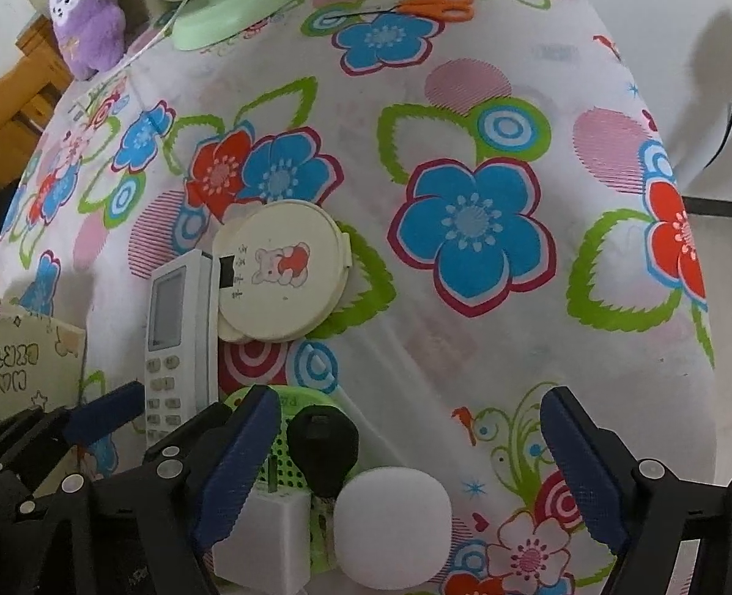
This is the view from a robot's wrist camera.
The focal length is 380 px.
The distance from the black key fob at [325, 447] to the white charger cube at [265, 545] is 49 mm.
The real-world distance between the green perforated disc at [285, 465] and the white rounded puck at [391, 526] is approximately 54 mm.
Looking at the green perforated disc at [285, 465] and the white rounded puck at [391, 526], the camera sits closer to the white rounded puck.
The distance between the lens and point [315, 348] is 173 mm.
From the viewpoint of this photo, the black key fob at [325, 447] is 143 mm away.
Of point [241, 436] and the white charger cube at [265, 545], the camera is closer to point [241, 436].
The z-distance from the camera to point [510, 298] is 158 mm.
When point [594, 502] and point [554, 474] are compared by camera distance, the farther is point [554, 474].
